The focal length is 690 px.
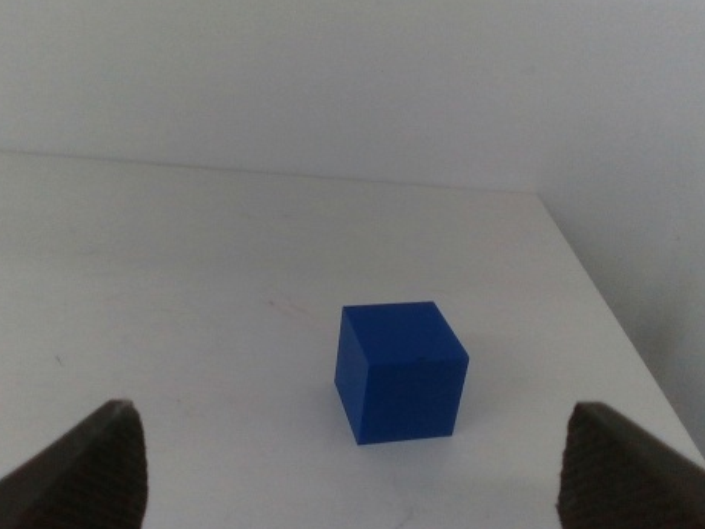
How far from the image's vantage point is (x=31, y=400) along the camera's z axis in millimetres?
345

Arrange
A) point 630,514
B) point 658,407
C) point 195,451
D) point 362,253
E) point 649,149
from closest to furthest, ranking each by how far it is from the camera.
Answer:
point 630,514 < point 195,451 < point 658,407 < point 362,253 < point 649,149

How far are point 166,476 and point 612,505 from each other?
0.252m

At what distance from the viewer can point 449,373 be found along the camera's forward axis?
338 mm

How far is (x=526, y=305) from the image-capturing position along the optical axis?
19.32 inches

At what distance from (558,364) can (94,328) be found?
0.280 metres

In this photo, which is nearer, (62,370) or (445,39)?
(62,370)

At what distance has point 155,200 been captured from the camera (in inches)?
21.94

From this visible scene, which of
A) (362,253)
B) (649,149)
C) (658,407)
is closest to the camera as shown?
(658,407)

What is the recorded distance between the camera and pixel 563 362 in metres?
0.435

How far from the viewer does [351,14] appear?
57.7 cm

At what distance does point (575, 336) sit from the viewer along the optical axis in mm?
463

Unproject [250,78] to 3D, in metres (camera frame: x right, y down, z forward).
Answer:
(-0.089, -0.162, 0.602)

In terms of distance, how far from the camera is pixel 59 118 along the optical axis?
61.4 cm

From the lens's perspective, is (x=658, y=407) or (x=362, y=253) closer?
(x=658, y=407)

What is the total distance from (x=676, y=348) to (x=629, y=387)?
0.269m

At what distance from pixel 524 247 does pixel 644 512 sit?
0.491 metres

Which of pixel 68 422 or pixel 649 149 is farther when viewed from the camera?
pixel 649 149

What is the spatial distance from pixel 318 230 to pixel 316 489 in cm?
26.4

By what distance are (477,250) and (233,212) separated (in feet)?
0.648

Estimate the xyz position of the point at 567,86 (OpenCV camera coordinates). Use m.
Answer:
(0.188, -0.155, 0.617)

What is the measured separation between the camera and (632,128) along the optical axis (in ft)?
2.096

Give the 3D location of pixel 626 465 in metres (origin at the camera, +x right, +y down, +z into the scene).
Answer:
(0.038, 0.028, 0.099)
